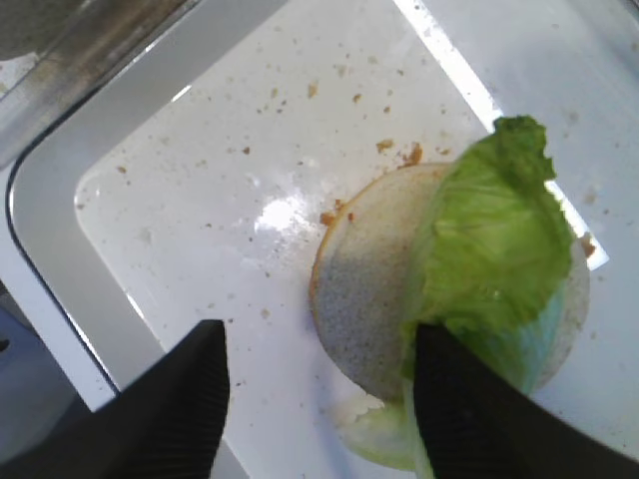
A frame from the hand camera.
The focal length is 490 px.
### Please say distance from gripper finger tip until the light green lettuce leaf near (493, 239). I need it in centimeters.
5.3 cm.

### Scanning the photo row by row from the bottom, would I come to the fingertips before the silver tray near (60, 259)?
Yes.

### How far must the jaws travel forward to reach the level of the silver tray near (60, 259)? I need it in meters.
0.080 m.

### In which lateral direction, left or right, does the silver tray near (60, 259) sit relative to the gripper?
Left.

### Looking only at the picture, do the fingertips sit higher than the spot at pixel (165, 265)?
No.

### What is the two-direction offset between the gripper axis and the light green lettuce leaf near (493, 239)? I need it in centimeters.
Right by 4.4 cm, up by 2.5 cm.

